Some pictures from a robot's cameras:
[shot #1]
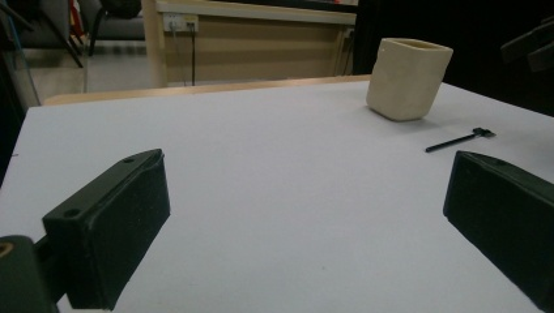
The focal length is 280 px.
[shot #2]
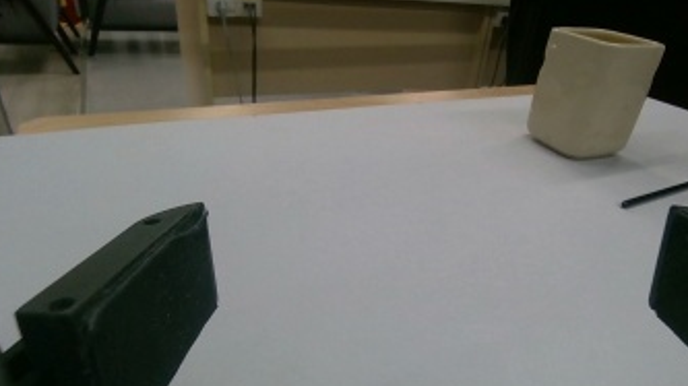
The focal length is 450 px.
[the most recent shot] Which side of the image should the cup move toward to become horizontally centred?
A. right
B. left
B
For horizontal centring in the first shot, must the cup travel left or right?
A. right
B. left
B
